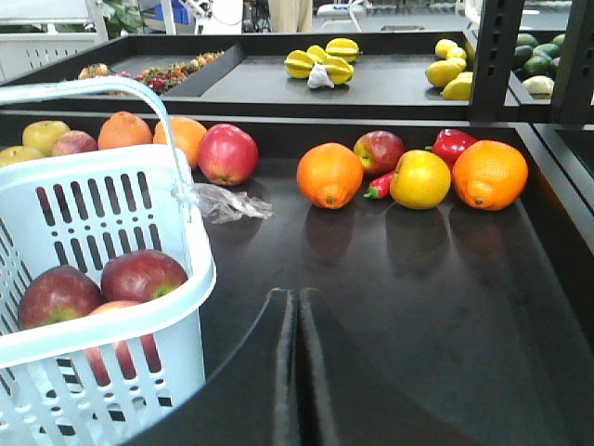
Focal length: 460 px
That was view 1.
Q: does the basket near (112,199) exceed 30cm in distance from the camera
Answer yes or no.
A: yes
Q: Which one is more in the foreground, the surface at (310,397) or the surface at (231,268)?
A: surface at (310,397)
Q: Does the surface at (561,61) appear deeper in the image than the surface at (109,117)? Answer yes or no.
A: no
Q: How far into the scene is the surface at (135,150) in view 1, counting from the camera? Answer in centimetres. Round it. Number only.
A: 49
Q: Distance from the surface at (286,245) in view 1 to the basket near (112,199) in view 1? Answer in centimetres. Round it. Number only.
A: 22
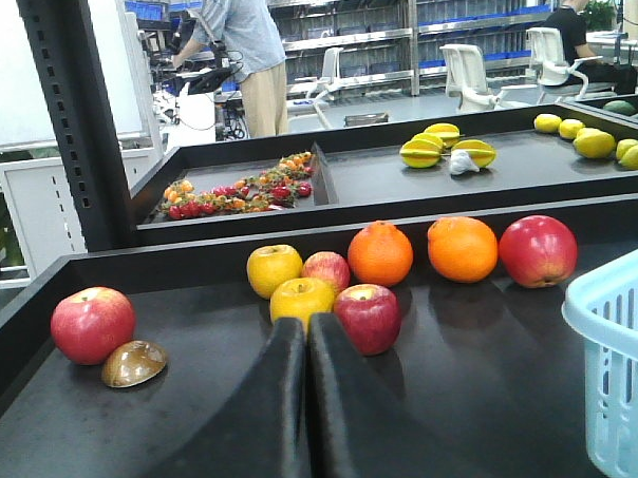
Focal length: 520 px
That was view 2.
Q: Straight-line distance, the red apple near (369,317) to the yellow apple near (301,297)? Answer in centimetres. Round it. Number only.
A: 9
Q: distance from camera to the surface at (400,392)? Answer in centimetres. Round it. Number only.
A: 56
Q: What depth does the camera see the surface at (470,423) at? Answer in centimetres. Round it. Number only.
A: 51
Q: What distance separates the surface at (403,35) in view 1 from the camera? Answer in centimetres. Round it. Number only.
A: 143
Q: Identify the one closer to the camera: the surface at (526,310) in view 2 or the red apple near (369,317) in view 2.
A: red apple near (369,317) in view 2
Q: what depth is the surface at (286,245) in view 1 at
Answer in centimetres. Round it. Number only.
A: 60
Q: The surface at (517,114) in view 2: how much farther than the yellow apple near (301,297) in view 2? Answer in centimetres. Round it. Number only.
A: 94
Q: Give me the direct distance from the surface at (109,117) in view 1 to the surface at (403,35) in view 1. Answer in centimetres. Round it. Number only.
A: 95
